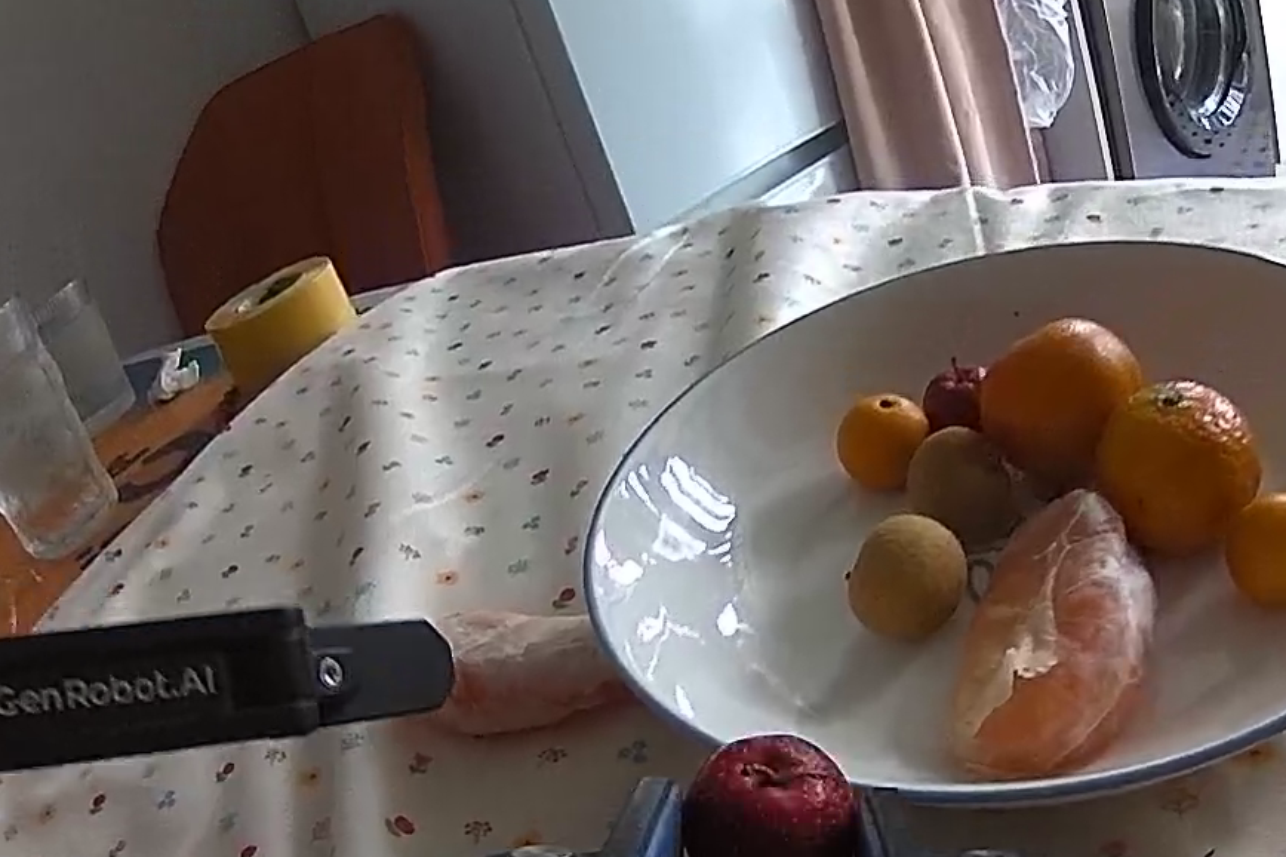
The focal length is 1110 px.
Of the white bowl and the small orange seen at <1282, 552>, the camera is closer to the small orange.
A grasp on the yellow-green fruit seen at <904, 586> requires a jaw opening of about 2.4 centimetres.
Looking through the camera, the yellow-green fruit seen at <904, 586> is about 24.1 centimetres away.
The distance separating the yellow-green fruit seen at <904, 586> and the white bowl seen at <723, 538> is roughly 5.8 centimetres.
